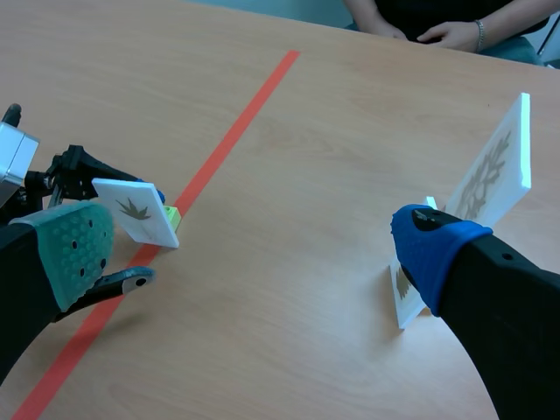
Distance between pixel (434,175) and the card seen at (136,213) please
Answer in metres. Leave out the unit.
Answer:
0.337
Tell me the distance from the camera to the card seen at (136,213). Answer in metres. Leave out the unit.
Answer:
0.321
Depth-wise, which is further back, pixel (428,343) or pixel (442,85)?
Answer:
pixel (442,85)
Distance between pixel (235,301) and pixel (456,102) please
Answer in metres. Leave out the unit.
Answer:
0.412
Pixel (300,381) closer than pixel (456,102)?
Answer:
Yes.
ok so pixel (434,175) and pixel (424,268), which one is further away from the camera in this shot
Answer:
pixel (434,175)
